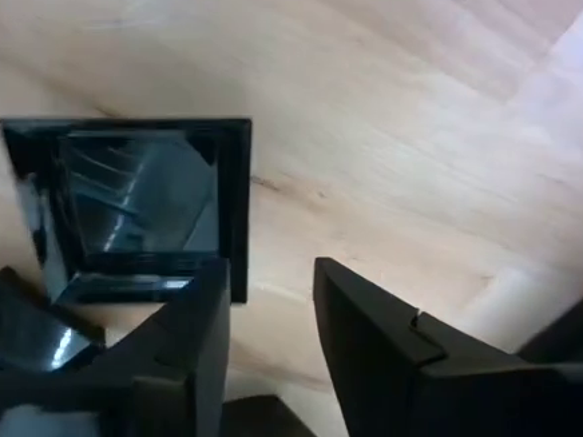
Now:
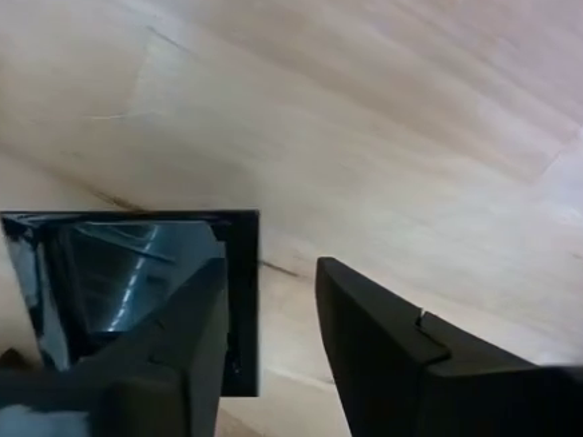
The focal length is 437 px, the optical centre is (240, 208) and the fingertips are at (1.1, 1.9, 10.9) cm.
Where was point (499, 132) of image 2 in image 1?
[477, 50]
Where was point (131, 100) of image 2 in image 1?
[125, 9]
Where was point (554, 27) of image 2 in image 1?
out of view
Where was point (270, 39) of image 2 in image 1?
out of view
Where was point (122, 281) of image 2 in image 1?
[117, 198]
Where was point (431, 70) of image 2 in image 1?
out of view
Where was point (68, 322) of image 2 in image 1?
[66, 242]
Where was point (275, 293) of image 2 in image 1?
[263, 208]
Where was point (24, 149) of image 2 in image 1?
[19, 58]
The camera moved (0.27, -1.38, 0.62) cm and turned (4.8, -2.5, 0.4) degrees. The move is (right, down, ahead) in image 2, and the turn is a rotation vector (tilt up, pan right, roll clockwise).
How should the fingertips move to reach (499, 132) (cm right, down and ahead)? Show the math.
In image 1: (477, 50)
Lens distortion: small
Without the rotation = (477, 50) rotated by (-4.8, 2.5, -0.4) degrees = (495, 85)
Parallax in y = 85 - 132 = -47 px
Pixels from centre = 85 - 208 = -123 px
Depth = (focal length × move down - pixels from centre × move ahead) / parallax = (437 × (-1.38) - (-123) × 0.62) / (-47) = (-603.06 - (-76.26)) / (-47) = -526.8 / (-47) = 11.2 cm
Right of the camera = (x - centre x) × depth / focal length = (499 - 240) × 11.2 / 437 = 6.6 cm
Down from the camera = (y - centre y) × depth / focal length = (132 - 208) × 11.2 / 437 = -1.9 cm
From the fingertips = (right, down, depth) - fingertips = (6.6, -1.9, 11.2) - (1.1, 1.9, 10.9) = (5.5, -3.8, 0.3) cm
Is that point where the fingertips would close? no
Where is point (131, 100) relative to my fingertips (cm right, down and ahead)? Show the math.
In image 1: (125, 9)
Lens distortion: small
Without the rotation = (125, 9) rotated by (-4.8, 2.5, -0.4) degrees = (147, 54)
Parallax in y = 54 - 100 = -46 px
Pixels from centre = 54 - 208 = -154 px
Depth = (focal length × move down - pixels from centre × move ahead) / parallax = (437 × (-1.38) - (-154) × 0.62) / (-46) = (-603.06 - (-95.48)) / (-46) = -507.58 / (-46) = 11.0 cm
Right of the camera = (x - centre x) × depth / focal length = (131 - 240) × 11.0 / 437 = -2.7 cm
Down from the camera = (y - centre y) × depth / focal length = (100 - 208) × 11.0 / 437 = -2.7 cm
From the fingertips = (right, down, depth) - fingertips = (-2.7, -2.7, 11.0) - (1.1, 1.9, 10.9) = (-3.8, -4.6, 0.1) cm
Is that point where the fingertips would close? no
